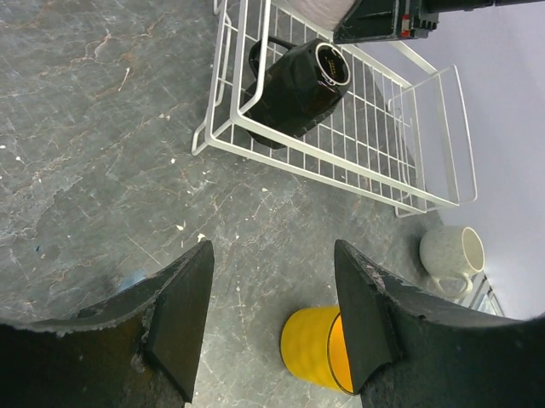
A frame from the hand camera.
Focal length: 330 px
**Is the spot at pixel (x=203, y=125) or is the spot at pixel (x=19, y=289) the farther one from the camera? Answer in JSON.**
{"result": "spot at pixel (x=203, y=125)"}

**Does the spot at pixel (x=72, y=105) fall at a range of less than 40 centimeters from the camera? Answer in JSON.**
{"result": true}

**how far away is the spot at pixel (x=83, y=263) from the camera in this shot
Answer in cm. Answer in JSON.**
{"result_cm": 29.2}

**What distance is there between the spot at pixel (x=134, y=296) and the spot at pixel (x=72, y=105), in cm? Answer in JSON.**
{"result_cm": 30.8}

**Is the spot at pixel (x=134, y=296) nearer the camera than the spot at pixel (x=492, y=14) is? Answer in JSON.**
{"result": true}

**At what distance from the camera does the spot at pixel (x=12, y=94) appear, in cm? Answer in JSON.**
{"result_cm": 29.2}

